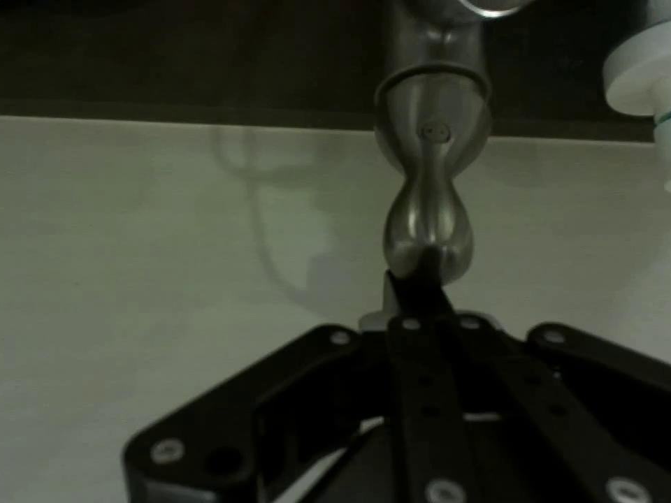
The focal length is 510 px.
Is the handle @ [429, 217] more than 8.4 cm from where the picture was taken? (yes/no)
Yes

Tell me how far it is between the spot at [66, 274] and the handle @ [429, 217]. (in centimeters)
Approximately 27.3 cm

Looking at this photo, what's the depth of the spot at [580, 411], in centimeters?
Approximately 9.0 cm

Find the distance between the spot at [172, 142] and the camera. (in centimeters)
Approximately 33.9 cm

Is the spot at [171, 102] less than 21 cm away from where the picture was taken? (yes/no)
No

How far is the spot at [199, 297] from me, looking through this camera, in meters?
Approximately 0.336 m

